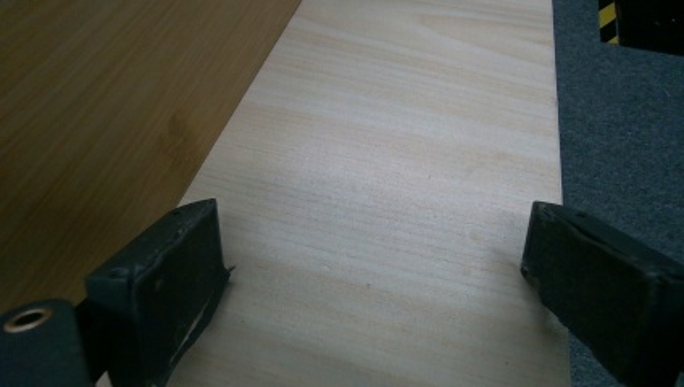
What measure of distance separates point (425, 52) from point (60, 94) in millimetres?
121

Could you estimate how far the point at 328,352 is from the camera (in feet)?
0.288

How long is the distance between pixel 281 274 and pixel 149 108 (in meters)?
0.054

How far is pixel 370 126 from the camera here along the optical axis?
122 millimetres

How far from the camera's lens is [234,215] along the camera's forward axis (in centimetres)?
10.6

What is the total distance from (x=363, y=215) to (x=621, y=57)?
1.225m

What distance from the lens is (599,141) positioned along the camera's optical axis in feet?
2.804

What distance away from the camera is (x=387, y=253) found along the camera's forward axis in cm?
10.0

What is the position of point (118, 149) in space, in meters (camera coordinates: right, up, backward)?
(-0.051, 0.010, -0.080)

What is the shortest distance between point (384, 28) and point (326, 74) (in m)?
0.037

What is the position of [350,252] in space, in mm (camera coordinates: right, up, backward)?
(3, -17, -100)

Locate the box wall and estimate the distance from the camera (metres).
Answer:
(113, 105), 0.076 metres

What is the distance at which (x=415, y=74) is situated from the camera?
134 millimetres

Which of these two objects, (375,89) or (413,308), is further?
(375,89)

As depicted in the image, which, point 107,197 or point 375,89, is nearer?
point 107,197

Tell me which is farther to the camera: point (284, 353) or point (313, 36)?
point (313, 36)

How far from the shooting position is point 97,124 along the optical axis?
0.073 meters

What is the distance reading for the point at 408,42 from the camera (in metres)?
0.143
